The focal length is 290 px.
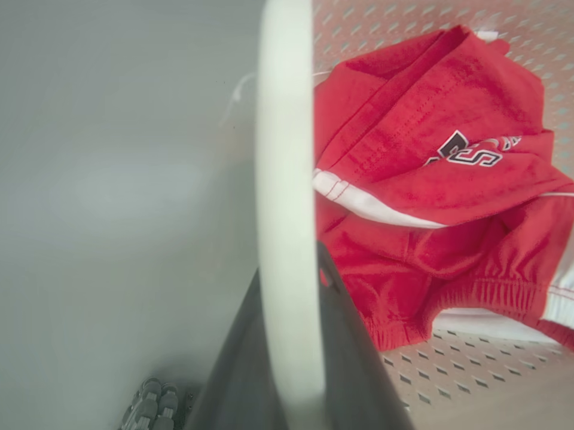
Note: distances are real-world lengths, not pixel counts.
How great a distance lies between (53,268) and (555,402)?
30.2 centimetres

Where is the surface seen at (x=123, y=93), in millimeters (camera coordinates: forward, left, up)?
(196, 105, 79)

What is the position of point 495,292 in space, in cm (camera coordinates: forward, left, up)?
(14.5, -11.0, -4.1)

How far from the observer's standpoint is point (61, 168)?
19.1cm

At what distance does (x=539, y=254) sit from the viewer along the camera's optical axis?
14.1 cm

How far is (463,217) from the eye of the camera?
155 mm

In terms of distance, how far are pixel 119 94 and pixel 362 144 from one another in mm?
158

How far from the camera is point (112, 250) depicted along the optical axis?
19.7 cm

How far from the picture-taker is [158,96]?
20.0 cm

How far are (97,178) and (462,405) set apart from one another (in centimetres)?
25.5

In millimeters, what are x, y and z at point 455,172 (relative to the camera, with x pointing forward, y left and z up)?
(158, -93, 24)

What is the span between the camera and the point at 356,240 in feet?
0.603

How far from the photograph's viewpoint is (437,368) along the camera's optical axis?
17.0 cm

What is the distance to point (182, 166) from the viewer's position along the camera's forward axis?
0.671 ft

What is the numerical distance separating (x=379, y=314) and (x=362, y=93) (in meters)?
0.139

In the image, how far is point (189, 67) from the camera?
20.6 centimetres

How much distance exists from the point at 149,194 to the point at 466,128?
202 millimetres

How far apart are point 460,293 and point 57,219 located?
0.823 feet
